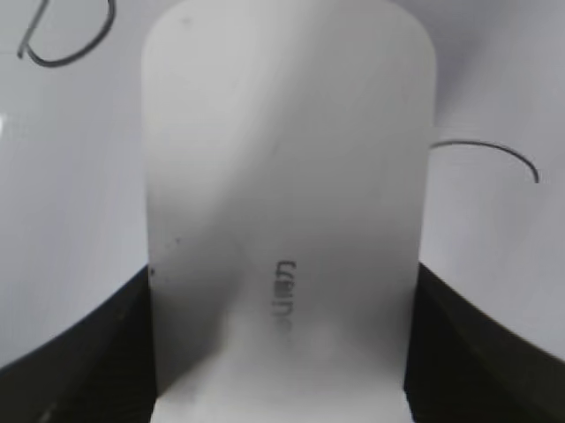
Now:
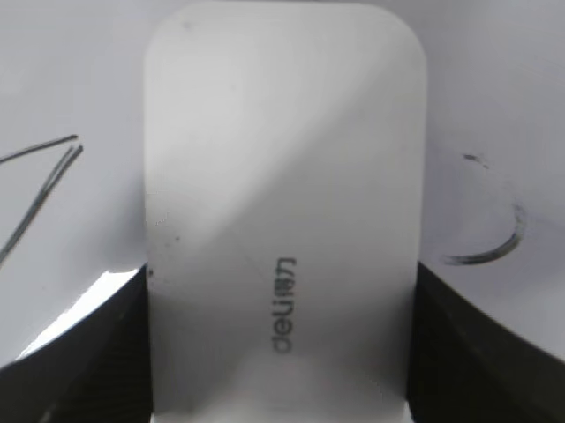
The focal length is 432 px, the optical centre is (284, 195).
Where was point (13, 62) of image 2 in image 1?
out of view
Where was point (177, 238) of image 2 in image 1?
moved
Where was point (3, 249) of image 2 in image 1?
out of view
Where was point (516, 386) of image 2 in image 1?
on the gripper
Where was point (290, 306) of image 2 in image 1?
moved
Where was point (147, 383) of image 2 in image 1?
on the gripper
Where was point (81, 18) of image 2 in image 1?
out of view
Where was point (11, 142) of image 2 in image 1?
out of view
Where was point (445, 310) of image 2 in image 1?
on the gripper
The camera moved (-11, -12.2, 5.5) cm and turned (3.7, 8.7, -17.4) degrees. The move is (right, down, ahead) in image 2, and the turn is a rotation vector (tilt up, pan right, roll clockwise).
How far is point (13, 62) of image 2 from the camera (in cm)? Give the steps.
Same point in image 1: out of view, so can't triangulate
Estimated depth ≈ 12.9 cm
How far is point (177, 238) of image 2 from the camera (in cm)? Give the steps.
Same point in image 1: it moved, so can't triangulate
Estimated depth ≈ 9.7 cm
